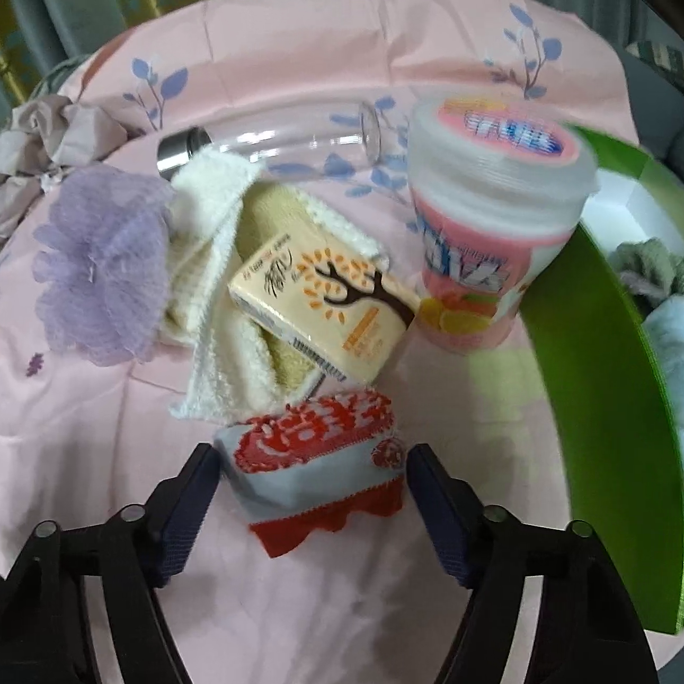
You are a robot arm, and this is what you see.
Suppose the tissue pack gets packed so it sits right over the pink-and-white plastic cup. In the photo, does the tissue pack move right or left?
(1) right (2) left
1
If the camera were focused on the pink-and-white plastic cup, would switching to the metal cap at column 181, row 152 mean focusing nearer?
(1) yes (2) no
2
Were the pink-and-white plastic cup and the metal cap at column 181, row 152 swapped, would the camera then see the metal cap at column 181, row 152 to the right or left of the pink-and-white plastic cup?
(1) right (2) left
1
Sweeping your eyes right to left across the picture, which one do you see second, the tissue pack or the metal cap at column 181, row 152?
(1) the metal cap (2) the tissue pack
1
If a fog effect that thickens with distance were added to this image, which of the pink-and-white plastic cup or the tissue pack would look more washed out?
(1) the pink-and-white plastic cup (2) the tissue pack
2
